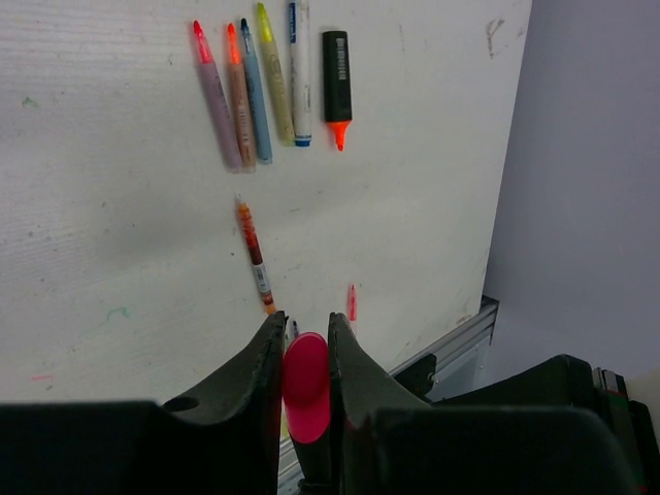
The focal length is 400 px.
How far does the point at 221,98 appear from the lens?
0.287 metres

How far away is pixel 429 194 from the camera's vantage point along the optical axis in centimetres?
50.9

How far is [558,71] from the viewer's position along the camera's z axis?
22.55 inches

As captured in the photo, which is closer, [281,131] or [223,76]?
[223,76]

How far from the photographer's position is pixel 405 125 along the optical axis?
440 mm

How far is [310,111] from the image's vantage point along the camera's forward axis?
13.24 inches

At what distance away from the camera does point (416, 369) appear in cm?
61.1

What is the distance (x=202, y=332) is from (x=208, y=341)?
0.012m

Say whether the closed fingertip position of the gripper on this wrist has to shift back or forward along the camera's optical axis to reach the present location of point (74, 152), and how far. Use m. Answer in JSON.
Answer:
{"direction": "forward", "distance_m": 0.096}

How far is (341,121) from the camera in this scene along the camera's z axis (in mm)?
359

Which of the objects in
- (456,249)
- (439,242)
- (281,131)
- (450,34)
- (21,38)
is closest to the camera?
(21,38)

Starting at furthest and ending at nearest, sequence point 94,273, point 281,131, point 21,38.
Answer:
point 281,131, point 94,273, point 21,38

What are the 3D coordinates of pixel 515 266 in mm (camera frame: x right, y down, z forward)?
(316, 28, 709)

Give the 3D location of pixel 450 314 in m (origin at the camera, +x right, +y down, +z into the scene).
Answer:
(0.184, 0.102, 0.651)

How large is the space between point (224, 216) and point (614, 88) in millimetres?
539

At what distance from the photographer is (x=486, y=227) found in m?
0.642

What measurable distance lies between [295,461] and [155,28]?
462 millimetres

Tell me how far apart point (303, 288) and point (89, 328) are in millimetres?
193

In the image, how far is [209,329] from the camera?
13.80 inches

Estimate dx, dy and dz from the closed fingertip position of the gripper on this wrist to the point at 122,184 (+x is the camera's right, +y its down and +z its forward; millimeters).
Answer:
(-136, -69, 120)

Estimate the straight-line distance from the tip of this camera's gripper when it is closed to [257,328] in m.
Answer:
0.253

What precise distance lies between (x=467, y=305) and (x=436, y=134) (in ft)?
1.077

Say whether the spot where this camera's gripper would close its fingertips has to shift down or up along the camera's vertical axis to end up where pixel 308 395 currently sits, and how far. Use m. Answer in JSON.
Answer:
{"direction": "down", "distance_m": 0.023}

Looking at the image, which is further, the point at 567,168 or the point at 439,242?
the point at 567,168

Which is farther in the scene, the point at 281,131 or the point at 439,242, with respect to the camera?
the point at 439,242

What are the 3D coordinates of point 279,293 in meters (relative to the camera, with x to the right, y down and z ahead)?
(-0.055, 0.041, 0.392)

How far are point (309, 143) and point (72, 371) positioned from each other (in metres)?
0.257
